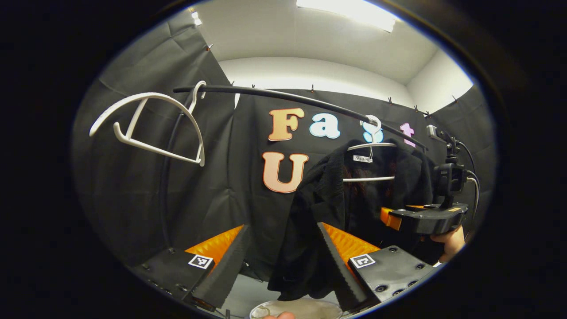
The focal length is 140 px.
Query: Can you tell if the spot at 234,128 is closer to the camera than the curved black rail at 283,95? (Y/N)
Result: N
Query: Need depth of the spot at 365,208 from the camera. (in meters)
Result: 0.28 m
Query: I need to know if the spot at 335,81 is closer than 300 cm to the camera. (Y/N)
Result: Y
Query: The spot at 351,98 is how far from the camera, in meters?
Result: 1.03 m
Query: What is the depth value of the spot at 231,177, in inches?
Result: 42 in
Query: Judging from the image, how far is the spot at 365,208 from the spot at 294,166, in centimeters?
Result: 76 cm
